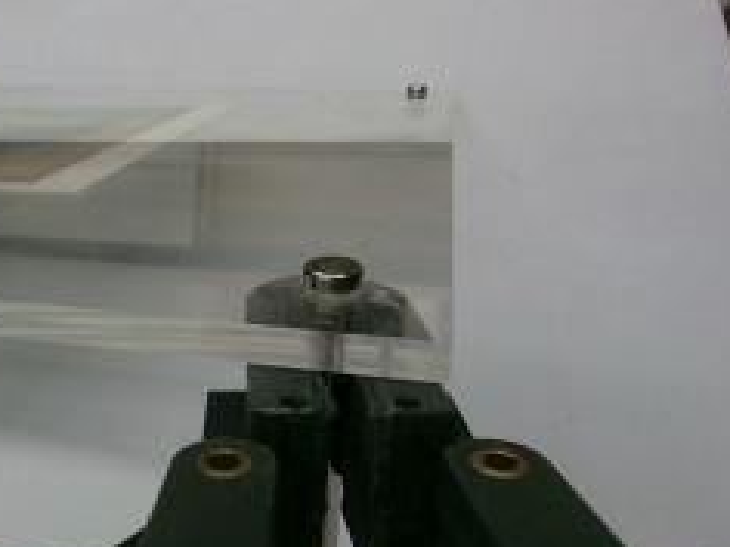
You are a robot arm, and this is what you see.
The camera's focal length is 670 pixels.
Depth of the spot at pixel 657,84 from the viewer?
a. 318 mm
b. 214 mm

a.

What is the distance between the camera and the spot at pixel 719,431?
a. 121 mm
b. 183 mm

b.

Give me the range from the camera to the spot at pixel 363,50.
a. 530 mm
b. 349 mm

b.

I wonder if the spot at pixel 29,353 is further away from the camera than the spot at pixel 409,406.
a. Yes
b. No

a.

Camera-to-spot at pixel 171,78 range?
a. 332 mm
b. 676 mm

a.

Camera-to-spot at pixel 480,4 range?
a. 568 mm
b. 389 mm

b.

